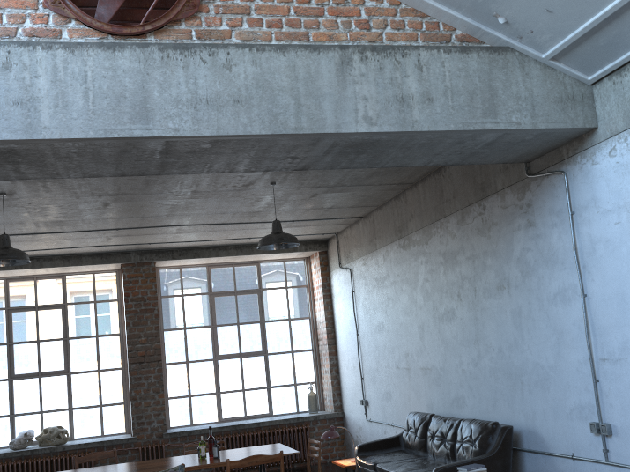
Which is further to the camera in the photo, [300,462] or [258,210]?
[300,462]

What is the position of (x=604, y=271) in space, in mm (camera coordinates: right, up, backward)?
(2301, -283, -6160)

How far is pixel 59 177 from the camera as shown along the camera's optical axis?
6111 mm

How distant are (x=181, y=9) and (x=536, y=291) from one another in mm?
4018

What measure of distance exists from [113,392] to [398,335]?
18.5ft

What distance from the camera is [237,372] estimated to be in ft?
46.6

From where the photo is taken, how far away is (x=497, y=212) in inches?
308

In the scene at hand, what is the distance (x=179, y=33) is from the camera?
555 cm

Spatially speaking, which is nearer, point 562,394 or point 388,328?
point 562,394

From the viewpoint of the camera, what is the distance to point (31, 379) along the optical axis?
13343 millimetres

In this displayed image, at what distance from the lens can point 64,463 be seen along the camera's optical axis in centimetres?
1232

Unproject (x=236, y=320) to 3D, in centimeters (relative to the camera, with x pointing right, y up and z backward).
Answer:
(-144, -154, -1435)

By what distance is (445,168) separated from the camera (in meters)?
8.99

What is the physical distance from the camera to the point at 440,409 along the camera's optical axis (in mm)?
9514

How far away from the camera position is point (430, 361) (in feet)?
31.9

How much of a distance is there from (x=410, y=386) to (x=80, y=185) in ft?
16.5

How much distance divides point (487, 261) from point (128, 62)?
437cm

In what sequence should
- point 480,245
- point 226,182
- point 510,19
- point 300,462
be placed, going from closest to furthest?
point 510,19, point 480,245, point 226,182, point 300,462

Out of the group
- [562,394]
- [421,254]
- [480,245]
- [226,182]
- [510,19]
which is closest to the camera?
[510,19]

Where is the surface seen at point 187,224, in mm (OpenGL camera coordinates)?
(-1841, 158, -11303)

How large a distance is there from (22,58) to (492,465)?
5.36 m

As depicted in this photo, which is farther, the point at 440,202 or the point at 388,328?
the point at 388,328

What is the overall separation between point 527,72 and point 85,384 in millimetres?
10103
